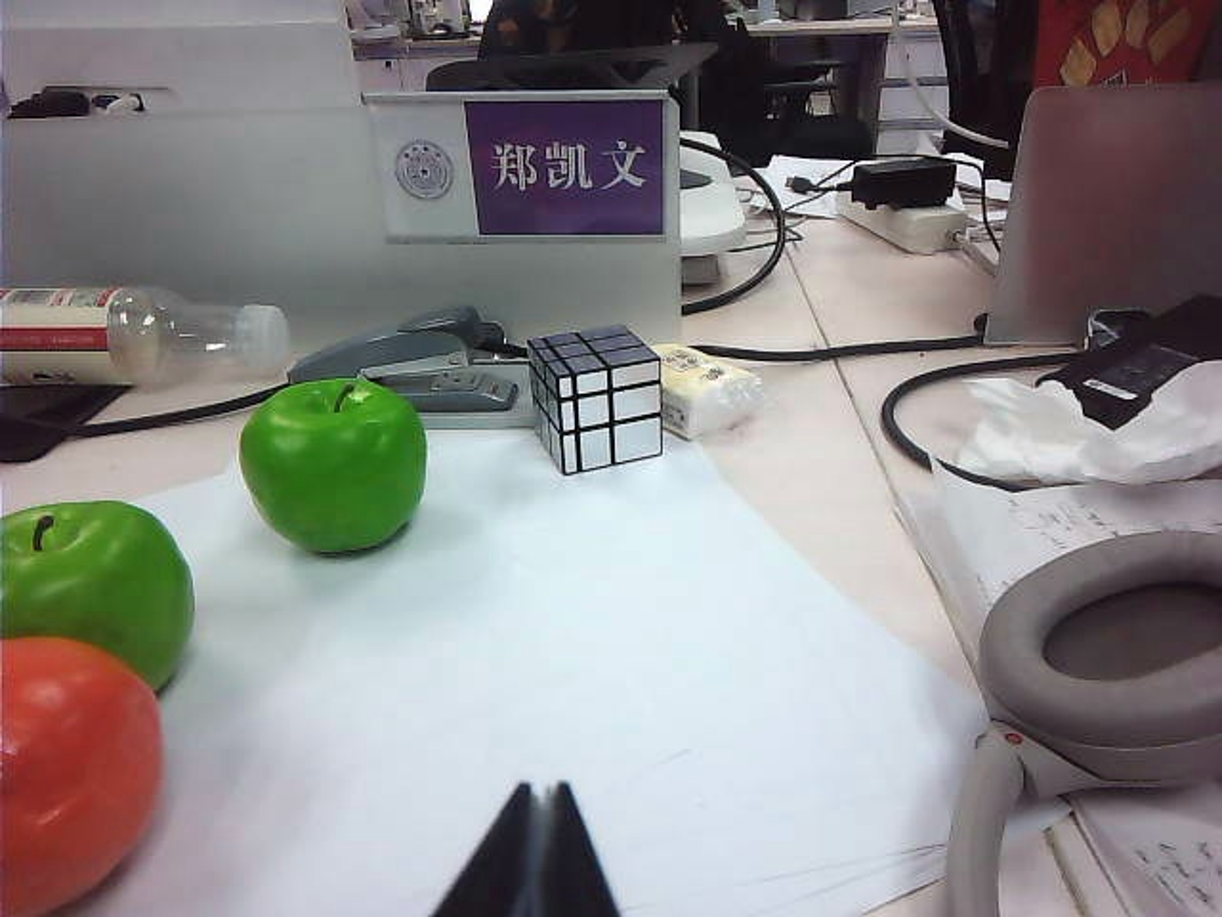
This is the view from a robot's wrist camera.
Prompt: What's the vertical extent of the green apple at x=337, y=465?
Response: 70 millimeters

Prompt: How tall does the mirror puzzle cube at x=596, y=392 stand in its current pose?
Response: 58 millimeters

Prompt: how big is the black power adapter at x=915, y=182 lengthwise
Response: 88 millimeters

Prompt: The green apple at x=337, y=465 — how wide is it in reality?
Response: 77 millimeters

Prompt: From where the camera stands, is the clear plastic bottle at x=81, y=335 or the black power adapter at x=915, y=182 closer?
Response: the clear plastic bottle

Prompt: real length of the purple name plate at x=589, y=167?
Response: 119 millimeters

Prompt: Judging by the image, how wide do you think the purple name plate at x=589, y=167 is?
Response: 78 millimeters

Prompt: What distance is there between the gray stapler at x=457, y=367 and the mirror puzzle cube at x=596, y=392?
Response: 118 millimeters

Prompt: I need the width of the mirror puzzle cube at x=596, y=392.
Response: 66 millimeters

